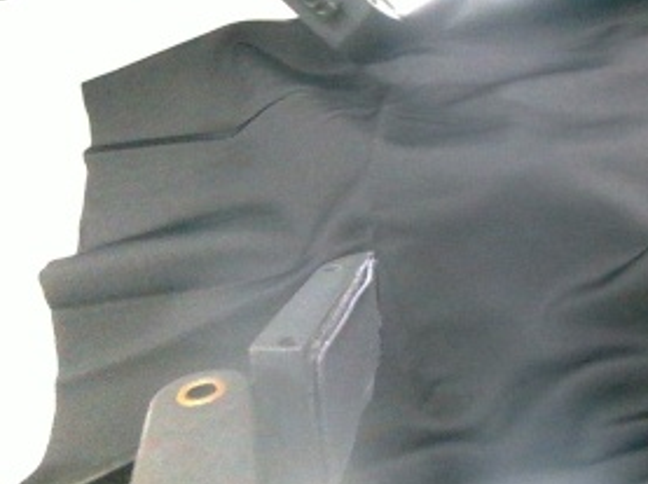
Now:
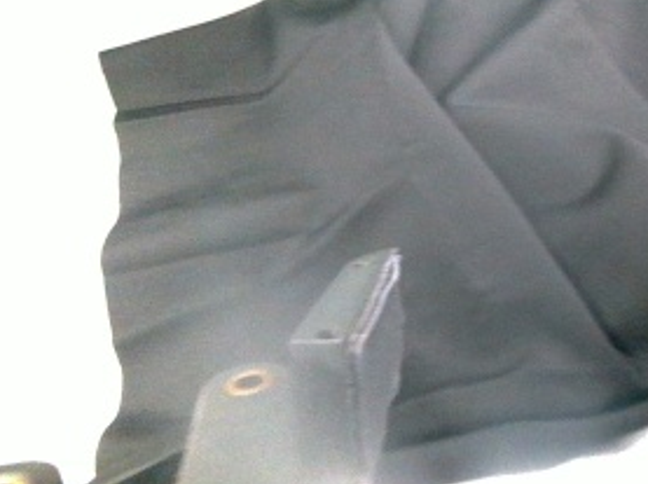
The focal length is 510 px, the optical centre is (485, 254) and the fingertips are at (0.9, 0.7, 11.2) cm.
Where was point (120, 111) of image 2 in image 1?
[94, 145]
